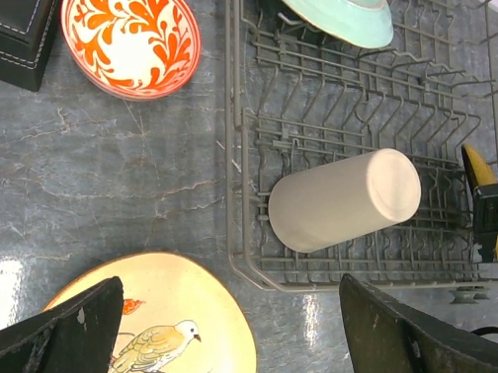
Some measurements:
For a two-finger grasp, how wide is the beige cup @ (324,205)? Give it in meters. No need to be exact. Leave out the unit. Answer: 0.07
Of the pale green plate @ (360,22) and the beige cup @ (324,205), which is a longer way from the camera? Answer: pale green plate
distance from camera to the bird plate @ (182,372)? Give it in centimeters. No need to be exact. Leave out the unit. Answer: 36
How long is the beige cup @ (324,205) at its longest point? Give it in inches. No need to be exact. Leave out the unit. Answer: 6
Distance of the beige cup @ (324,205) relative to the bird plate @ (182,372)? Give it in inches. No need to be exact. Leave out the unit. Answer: 8
